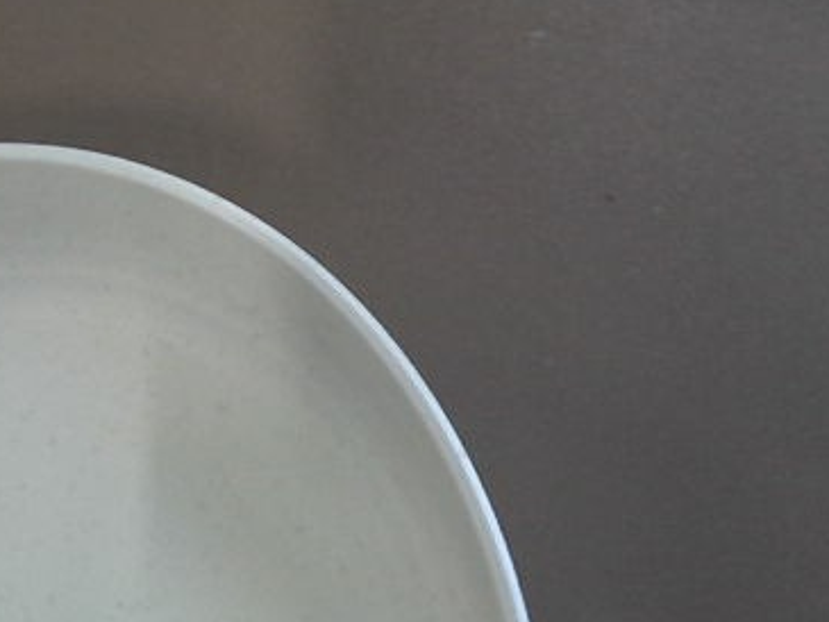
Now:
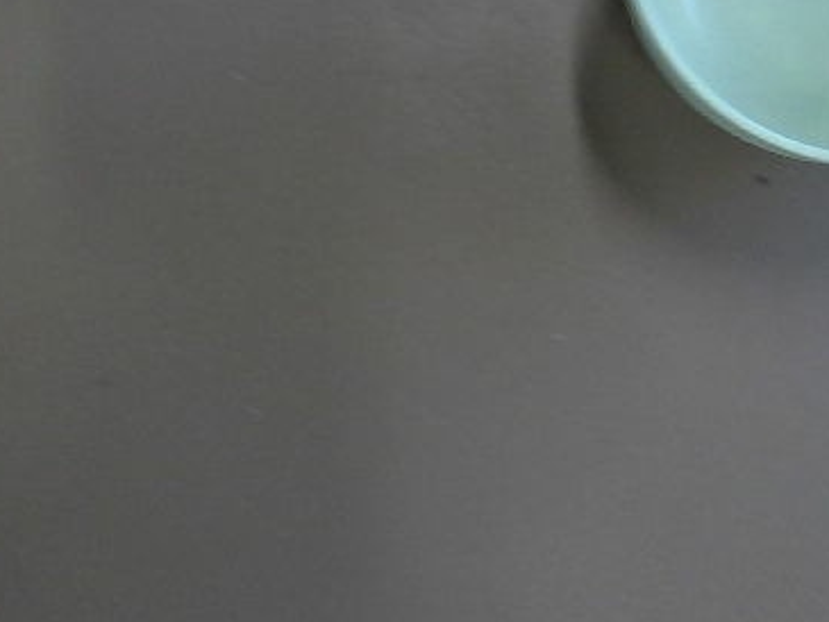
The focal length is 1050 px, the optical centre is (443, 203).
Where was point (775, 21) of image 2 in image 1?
out of view
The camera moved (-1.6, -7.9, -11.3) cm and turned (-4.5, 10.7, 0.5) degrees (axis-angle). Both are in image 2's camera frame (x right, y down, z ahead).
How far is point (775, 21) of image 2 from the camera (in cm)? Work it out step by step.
Match in image 1: out of view, so can't triangulate
Depth ≈ 32.7 cm
